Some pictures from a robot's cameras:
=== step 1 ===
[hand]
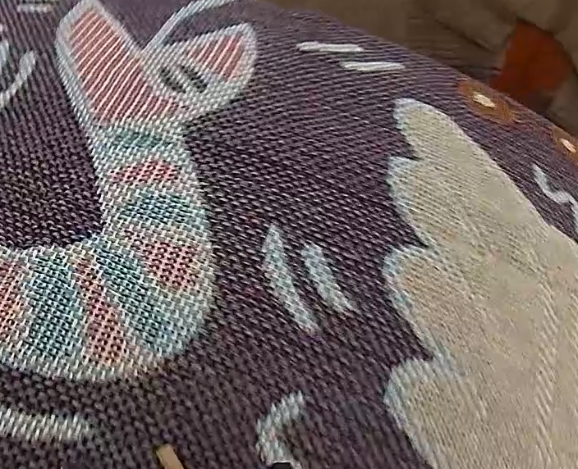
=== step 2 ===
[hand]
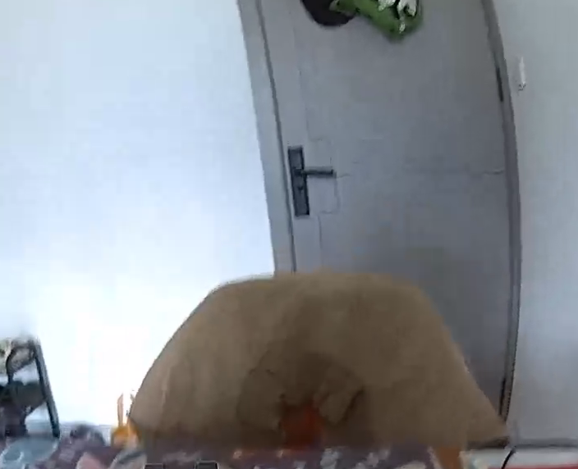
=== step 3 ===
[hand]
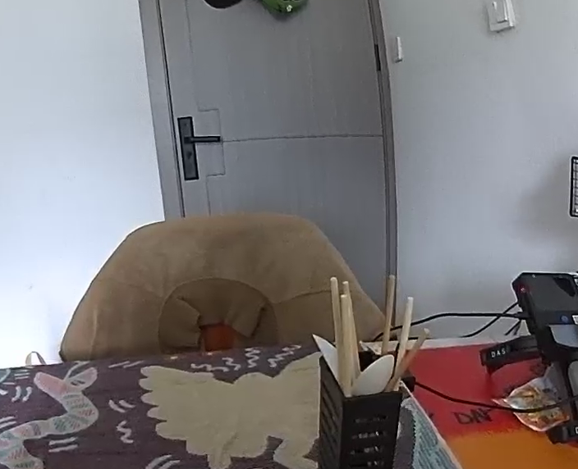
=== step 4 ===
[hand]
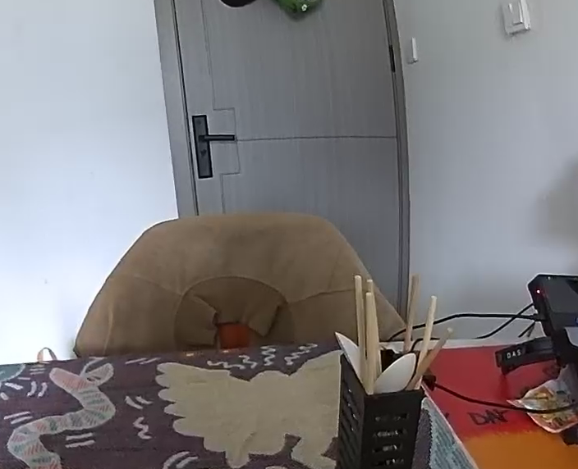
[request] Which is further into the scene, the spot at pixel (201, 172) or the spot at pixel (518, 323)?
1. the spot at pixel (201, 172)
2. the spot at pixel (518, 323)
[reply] 1. the spot at pixel (201, 172)
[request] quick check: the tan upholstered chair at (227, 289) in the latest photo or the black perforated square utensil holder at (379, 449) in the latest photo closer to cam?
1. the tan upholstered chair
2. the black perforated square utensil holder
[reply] 2. the black perforated square utensil holder
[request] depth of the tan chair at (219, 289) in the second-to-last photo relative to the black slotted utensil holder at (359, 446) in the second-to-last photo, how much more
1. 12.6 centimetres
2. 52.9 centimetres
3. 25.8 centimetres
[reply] 2. 52.9 centimetres
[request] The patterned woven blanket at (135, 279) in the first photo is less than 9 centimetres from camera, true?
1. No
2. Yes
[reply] 1. No
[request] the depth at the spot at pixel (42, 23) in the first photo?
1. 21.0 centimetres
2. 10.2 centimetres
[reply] 1. 21.0 centimetres
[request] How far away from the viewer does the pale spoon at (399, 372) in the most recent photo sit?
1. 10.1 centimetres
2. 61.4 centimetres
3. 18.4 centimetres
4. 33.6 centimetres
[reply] 4. 33.6 centimetres
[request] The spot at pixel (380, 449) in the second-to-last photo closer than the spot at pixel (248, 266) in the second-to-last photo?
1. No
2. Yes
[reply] 2. Yes
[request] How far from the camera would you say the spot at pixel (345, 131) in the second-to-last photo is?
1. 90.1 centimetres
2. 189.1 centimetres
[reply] 2. 189.1 centimetres
